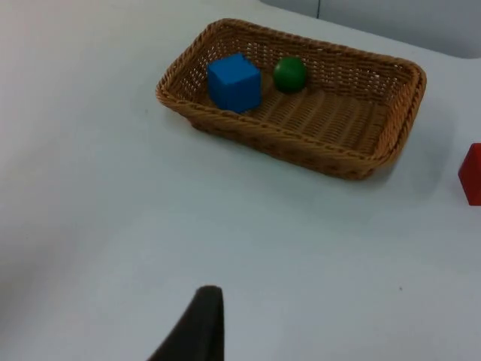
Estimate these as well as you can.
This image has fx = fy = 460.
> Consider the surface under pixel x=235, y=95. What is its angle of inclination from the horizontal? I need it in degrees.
~88°
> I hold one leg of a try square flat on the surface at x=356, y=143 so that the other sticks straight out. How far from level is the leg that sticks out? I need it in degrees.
~87°
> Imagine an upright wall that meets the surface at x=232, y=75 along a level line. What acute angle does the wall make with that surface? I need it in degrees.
~84°
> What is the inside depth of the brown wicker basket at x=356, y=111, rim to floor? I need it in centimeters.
~5.5 centimetres
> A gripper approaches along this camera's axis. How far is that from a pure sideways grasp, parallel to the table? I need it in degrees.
~47°
